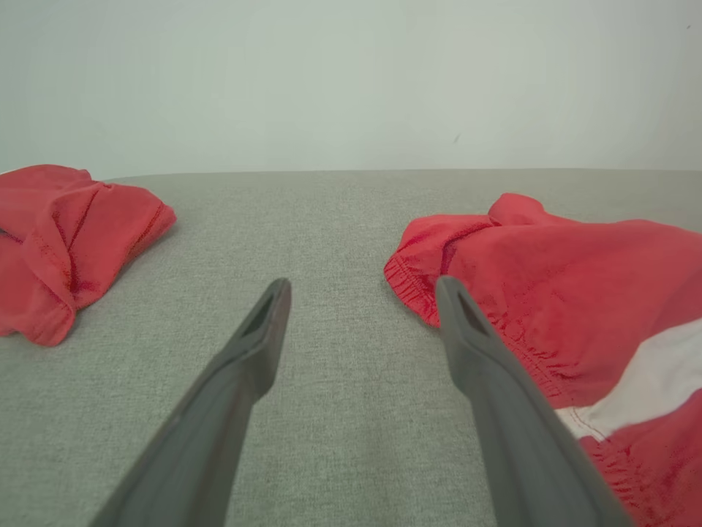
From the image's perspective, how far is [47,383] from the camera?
19.4 centimetres

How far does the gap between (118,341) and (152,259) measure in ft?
0.275

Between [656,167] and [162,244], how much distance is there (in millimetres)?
876

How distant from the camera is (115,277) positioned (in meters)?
0.263

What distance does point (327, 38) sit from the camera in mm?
535

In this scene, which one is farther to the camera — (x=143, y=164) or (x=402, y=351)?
(x=143, y=164)

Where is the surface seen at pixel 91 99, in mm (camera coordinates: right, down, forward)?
(-402, -253, 548)

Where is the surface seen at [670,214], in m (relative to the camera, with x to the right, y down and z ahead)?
(0.333, -0.051, 0.351)

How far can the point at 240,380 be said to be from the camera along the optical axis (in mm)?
75

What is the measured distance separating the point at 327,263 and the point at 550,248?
0.503 feet

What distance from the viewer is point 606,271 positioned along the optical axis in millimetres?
199

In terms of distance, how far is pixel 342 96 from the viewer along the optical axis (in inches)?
22.69

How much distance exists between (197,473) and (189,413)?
0.012 m

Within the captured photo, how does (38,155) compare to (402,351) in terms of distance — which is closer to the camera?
(402,351)

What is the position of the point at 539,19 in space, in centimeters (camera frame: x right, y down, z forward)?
(29.2, -38.0, 54.2)

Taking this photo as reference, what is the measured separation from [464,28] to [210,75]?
15.52 inches

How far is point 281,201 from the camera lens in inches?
14.51

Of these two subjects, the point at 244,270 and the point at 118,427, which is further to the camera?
the point at 244,270

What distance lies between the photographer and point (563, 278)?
0.203 m

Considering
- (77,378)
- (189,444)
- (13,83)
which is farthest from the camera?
(13,83)

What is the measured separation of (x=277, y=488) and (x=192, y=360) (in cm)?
9.0

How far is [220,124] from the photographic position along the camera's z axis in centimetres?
58.2

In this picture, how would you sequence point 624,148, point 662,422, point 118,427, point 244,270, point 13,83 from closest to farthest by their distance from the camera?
point 662,422 < point 118,427 < point 244,270 < point 13,83 < point 624,148
